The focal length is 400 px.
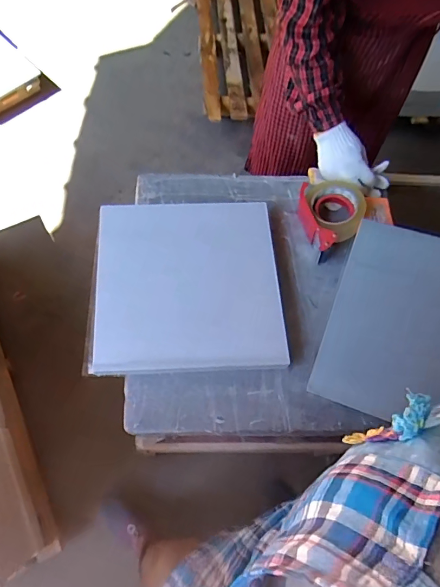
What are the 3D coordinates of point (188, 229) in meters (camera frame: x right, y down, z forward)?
(-0.057, -0.115, 0.719)

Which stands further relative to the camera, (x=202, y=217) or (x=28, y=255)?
(x=28, y=255)

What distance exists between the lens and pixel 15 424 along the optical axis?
3.610 ft

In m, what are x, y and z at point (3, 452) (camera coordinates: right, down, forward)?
(-0.557, 0.409, 1.006)

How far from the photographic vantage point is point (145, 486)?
1.206 m

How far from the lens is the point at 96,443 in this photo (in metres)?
1.199

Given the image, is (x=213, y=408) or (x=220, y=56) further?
(x=220, y=56)

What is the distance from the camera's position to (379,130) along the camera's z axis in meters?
1.191

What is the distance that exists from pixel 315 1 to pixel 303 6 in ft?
0.115

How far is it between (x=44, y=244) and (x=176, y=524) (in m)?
1.046

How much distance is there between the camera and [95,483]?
3.767 ft

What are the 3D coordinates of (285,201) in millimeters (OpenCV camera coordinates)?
(133, -189, 838)

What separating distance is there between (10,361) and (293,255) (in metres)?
0.931

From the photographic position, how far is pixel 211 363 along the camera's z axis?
25.16 inches

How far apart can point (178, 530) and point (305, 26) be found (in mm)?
1255

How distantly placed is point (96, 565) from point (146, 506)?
194 mm

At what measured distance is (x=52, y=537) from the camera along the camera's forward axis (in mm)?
1012

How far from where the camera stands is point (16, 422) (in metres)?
1.107

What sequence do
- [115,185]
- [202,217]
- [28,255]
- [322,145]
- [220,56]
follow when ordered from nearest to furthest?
[202,217], [322,145], [28,255], [115,185], [220,56]

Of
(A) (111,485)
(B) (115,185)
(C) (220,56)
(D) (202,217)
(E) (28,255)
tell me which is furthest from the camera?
(C) (220,56)

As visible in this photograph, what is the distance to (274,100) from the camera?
1.008 m

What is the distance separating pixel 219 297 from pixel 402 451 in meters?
0.497

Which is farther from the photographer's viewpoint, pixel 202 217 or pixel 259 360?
pixel 202 217
